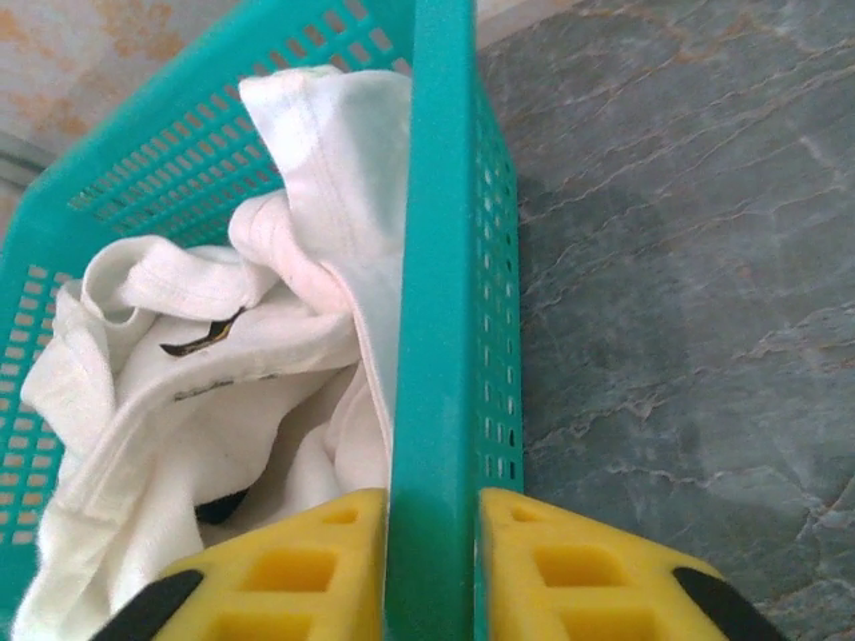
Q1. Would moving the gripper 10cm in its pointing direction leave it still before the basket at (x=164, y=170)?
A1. Yes.

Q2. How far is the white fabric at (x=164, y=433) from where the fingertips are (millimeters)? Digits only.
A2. 127

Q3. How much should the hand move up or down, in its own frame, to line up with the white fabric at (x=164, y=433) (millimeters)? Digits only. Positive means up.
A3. -43

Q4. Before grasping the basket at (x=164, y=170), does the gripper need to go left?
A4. Yes.

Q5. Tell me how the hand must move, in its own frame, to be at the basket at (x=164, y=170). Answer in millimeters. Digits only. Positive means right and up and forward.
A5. -137, 24, 201

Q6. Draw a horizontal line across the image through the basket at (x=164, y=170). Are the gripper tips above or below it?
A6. Below.

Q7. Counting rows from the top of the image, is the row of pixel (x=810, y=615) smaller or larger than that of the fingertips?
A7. Larger.

